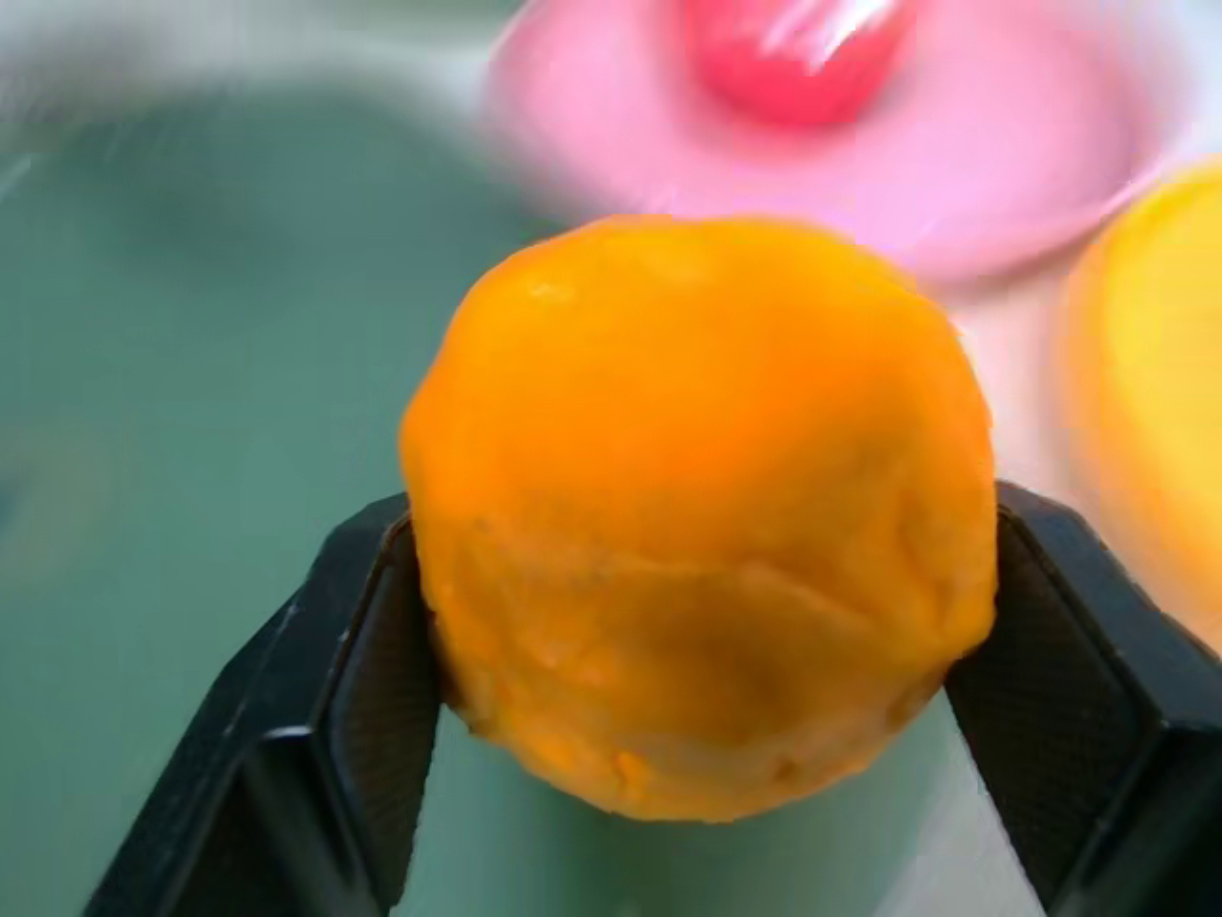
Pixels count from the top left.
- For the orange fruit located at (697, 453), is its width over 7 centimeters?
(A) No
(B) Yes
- A
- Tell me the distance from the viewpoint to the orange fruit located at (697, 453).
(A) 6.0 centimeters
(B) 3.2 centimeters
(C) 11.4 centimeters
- A
